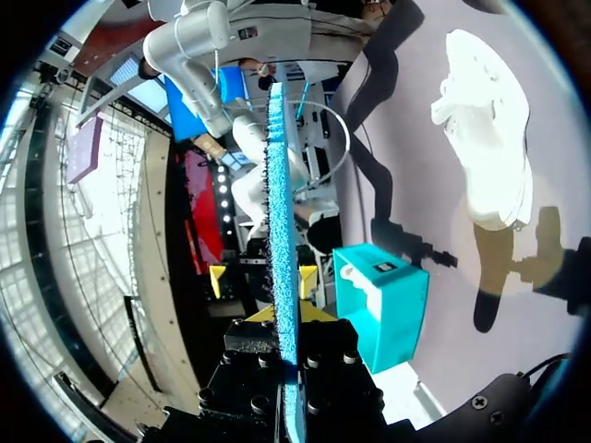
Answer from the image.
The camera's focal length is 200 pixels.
Q: Checking: how far is the spot at pixel (223, 86) from my camera right now?
Options: 31 in | 69 in | 103 in | 46 in
A: 46 in
Q: What is the depth value of the spot at pixel (232, 218)?
Options: 108 in | 236 in | 49 in
A: 236 in
Q: How far into the scene is the spot at pixel (162, 348), counting from the camera?
Options: 93 in | 54 in | 162 in
A: 162 in
Q: Farther one, the spot at pixel (382, 102) or the spot at pixel (442, 149)?
Options: the spot at pixel (442, 149) | the spot at pixel (382, 102)
A: the spot at pixel (382, 102)
Q: Tell me the distance from the viewpoint to the spot at pixel (355, 215).
Options: 31 in | 50 in
A: 31 in
Q: From the camera, how far is the spot at pixel (394, 276)?
Options: 16 in | 8 in | 4 in
A: 16 in
